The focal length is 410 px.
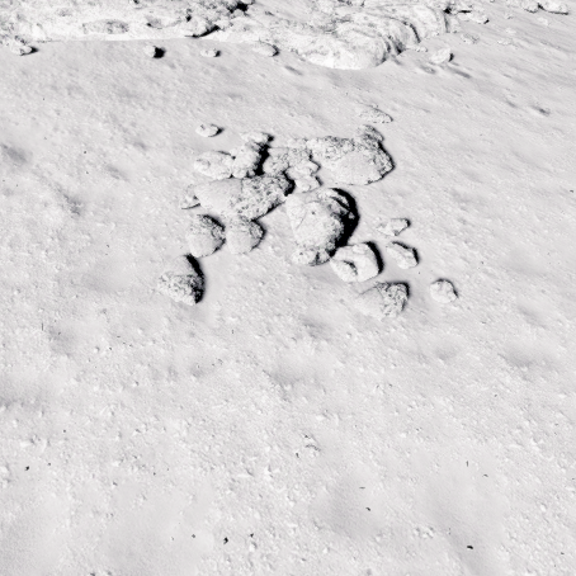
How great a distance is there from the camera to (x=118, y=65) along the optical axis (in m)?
12.7

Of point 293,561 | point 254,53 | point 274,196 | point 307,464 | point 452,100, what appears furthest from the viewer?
point 254,53

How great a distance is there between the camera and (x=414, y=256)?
319 inches

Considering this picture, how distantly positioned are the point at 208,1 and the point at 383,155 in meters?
10.1

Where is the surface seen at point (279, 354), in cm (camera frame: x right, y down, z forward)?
(-11, 115, 691)

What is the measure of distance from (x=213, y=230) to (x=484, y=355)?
5715 millimetres

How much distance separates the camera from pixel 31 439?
6.04 metres

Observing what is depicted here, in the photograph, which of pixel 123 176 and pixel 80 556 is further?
pixel 123 176

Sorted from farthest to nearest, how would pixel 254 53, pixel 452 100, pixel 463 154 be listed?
pixel 254 53 > pixel 452 100 > pixel 463 154

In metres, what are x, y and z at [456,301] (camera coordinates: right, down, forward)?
(3.31, 0.27, 7.67)

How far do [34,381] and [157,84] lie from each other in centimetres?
905

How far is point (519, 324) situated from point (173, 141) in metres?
8.91

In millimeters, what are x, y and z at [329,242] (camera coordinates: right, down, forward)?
(837, -863, 7922)

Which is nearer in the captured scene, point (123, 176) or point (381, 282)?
point (381, 282)

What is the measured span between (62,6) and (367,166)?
11.3m

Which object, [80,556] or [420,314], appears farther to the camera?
[420,314]

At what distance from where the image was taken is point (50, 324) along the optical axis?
718cm

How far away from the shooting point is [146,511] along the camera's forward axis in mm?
5491

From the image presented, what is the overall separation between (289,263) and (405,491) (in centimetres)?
458

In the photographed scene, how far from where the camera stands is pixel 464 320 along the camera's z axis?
7406 millimetres

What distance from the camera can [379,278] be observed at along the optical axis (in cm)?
797

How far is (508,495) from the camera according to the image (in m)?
5.58

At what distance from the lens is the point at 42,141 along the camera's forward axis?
33.4 ft
